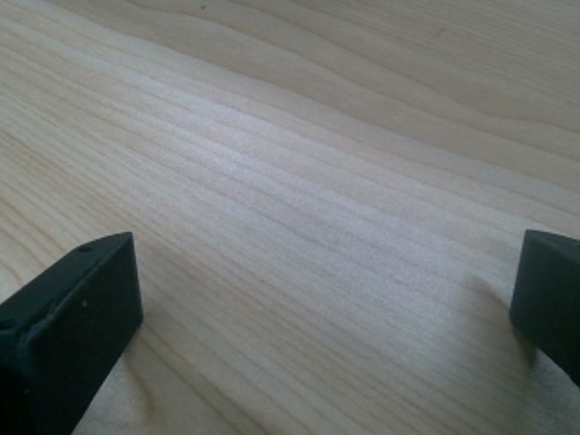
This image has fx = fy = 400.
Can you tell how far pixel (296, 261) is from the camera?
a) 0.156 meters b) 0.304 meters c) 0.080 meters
c
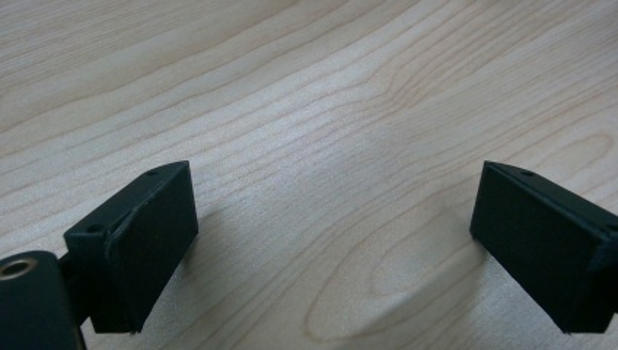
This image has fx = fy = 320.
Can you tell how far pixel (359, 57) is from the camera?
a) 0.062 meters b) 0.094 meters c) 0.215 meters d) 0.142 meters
d
